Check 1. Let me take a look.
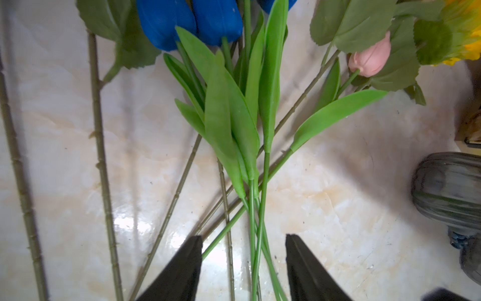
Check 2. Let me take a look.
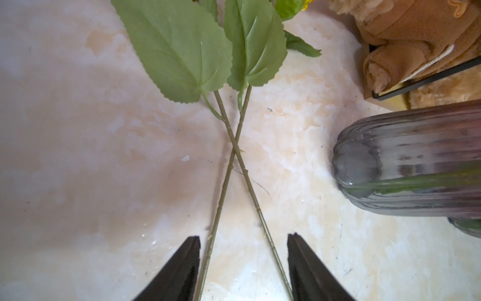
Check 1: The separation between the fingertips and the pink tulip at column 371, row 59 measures 0.214 m.
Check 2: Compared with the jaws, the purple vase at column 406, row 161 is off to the right.
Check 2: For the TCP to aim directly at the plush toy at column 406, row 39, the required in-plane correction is 0.194 m to the right and 0.106 m up.
